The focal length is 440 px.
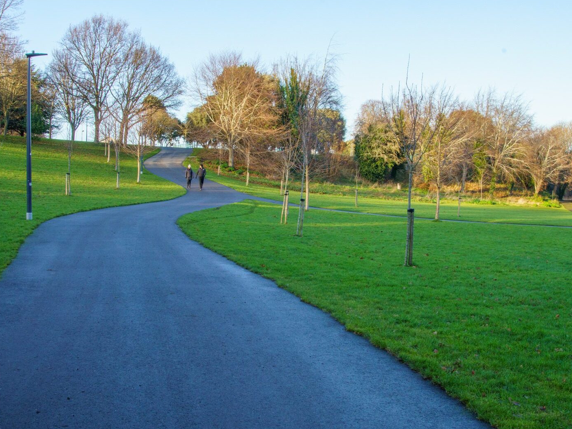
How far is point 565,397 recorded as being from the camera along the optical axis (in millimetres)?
4002

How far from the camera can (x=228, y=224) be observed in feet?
56.3

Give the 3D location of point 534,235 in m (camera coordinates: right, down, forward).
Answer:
(10.36, 0.89, 18.37)

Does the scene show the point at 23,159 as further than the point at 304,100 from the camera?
Yes

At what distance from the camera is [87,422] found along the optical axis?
11.3ft

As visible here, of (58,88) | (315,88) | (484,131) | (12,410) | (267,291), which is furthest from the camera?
(484,131)

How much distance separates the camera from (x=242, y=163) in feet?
177

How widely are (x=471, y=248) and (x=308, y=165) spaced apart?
448 inches

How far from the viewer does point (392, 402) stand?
393 cm

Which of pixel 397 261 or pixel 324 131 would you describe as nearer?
pixel 397 261

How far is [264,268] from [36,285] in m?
4.36

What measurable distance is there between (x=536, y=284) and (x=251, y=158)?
4292 cm

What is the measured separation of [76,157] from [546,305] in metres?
48.0

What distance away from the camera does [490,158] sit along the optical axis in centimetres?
5410

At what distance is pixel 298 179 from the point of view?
170 ft

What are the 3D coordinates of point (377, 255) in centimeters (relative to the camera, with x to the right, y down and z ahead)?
(245, 111, 1181)

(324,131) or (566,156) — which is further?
(566,156)

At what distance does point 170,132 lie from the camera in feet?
240

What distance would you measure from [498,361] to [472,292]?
347 cm

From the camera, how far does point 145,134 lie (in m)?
35.9

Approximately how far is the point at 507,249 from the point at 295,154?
1599cm

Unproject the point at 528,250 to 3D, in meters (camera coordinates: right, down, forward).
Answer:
(7.74, 1.14, 14.05)

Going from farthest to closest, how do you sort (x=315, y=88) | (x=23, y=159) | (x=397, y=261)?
(x=23, y=159), (x=315, y=88), (x=397, y=261)
